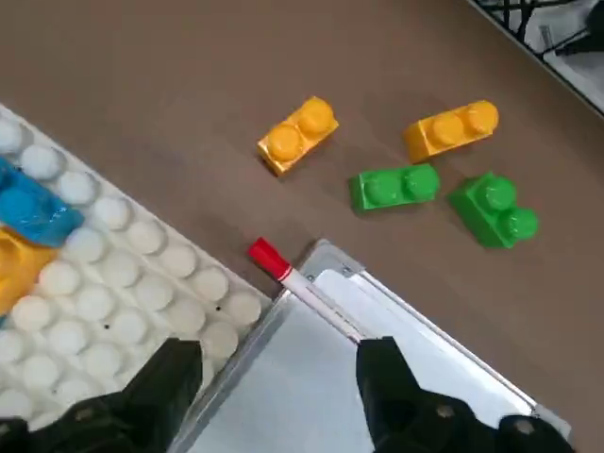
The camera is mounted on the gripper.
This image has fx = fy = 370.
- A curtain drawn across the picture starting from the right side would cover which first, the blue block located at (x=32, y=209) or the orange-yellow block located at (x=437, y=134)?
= the orange-yellow block
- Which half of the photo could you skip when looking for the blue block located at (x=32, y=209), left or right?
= right
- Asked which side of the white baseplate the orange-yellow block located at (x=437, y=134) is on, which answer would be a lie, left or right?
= left
